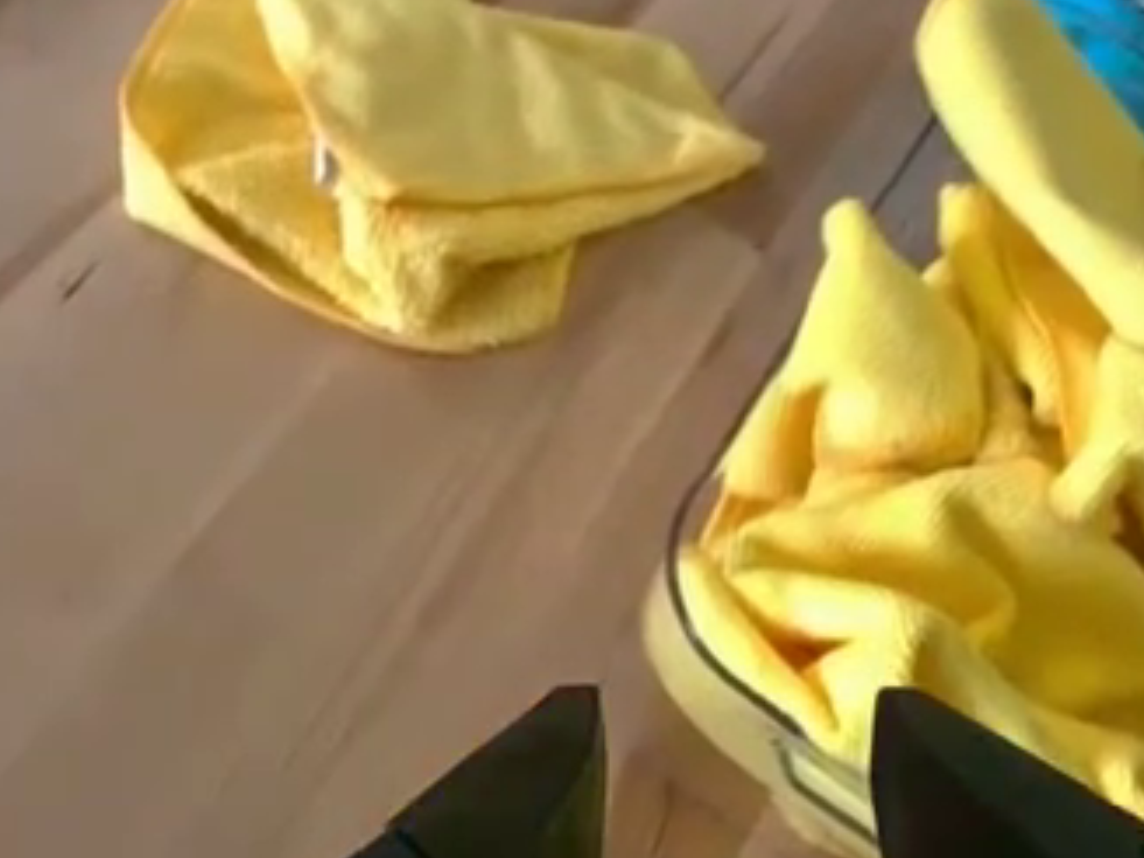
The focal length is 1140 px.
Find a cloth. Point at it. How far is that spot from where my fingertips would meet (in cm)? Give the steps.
Where the fingertips would meet: at (753, 748), depth ≈ 11.0 cm
Cloth: at (386, 138), depth ≈ 34.9 cm
Forward = object depth − fingertip depth = 34.9 − 11.0 = 23.9 cm
Right of the fingertips ≈ -9.1 cm
Down from the fingertips ≈ -14.6 cm
Distance = √(forward² + right² + down²) = √(23.9² + (-9.1)² + (-14.6)²) = 29.4 cm
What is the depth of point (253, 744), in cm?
30.3
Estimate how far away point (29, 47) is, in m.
0.358
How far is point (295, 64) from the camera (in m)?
0.353
